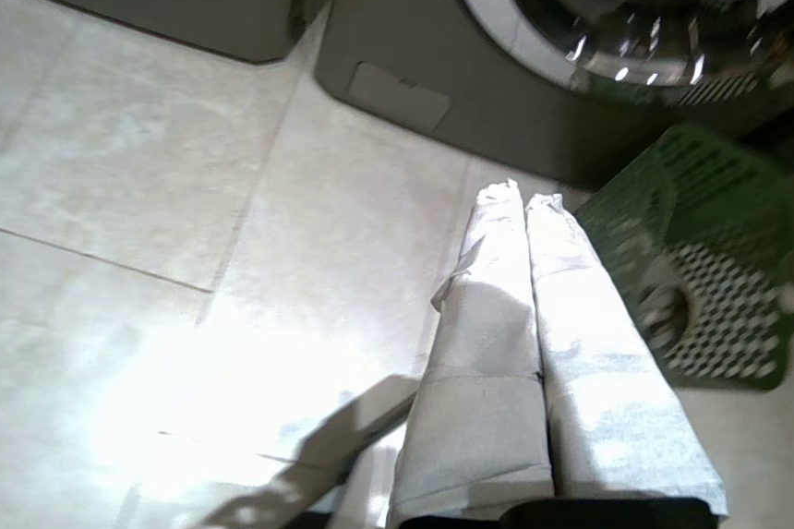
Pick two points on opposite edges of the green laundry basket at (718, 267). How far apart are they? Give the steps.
Real size: about 39.0 cm
Edges: (646, 150), (784, 375)
Apparent size = sqrt((784 - 646)^2 + (375 - 150)^2) = 264 px
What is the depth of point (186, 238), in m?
0.93
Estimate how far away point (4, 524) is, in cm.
76.3
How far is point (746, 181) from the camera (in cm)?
101.9
